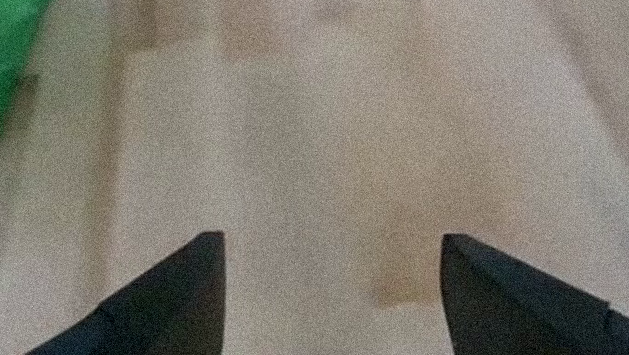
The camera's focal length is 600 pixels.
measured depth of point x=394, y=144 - 21.7 cm
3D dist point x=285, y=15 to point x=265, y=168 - 8.5 cm
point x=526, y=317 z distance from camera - 7.8 cm
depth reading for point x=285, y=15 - 26.8 cm
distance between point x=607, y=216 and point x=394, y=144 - 7.2 cm
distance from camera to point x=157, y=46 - 27.0 cm
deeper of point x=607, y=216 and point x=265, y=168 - point x=265, y=168
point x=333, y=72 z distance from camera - 24.3 cm
